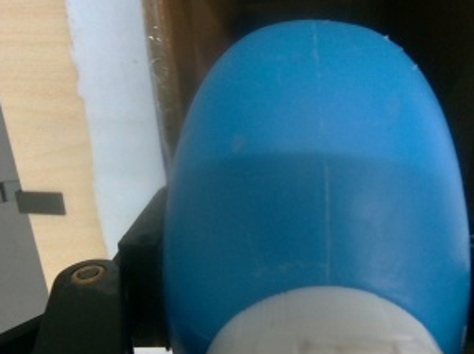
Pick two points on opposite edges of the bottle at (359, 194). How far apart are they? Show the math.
Real span ≈ 5.9 cm
Edges: (168, 202), (463, 191)
Apparent span = √((463 − 168)² + (202 − 191)²) = 295 px
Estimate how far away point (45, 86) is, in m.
0.280
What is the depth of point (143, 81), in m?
0.259
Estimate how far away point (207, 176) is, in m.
0.068
